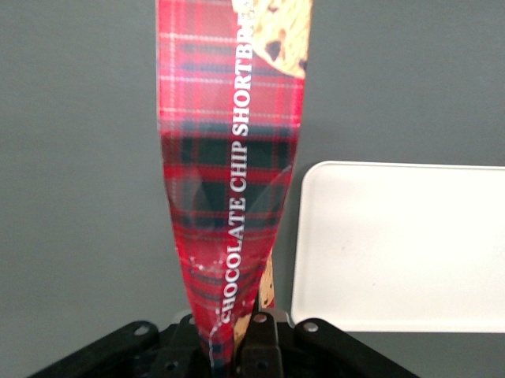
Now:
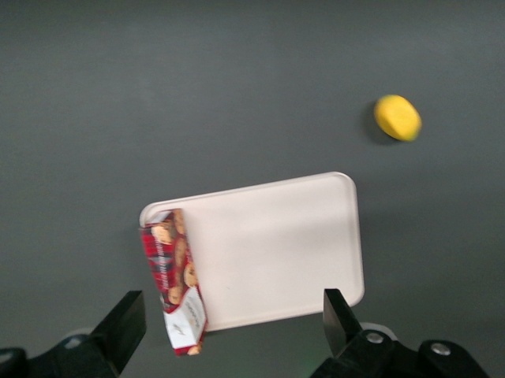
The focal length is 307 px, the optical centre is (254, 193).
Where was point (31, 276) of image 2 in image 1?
[139, 223]
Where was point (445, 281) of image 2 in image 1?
out of view
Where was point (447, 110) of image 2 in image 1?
out of view
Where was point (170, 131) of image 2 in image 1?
[364, 67]
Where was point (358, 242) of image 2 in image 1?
out of view
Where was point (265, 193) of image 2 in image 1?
[455, 170]
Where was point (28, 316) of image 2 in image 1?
[123, 272]
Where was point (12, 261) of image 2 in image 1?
[119, 202]
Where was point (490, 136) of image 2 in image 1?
out of view
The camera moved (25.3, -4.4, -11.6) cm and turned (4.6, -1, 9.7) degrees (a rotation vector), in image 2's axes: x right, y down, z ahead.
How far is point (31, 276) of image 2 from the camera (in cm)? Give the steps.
Same point in image 1: (139, 223)
Lens distortion: small
With the camera's turn undone = (139, 223) rotated by (-4.6, 1, -9.7) degrees = (152, 266)
Disparity in x = 152 - 31 = 121 px
Pixels from centre = 152 - 254 = -102 px
Depth = (focal length * move right - pixels from centre * move ahead) / disparity = (307 * 25.3 - (-102) * (-11.6)) / 121 = (7767.1 - 1183.2) / 121 = 6583.9 / 121 = 54.4 cm
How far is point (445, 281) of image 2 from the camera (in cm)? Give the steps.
Same point in image 1: out of view, so can't triangulate
Depth: about 58.3 cm
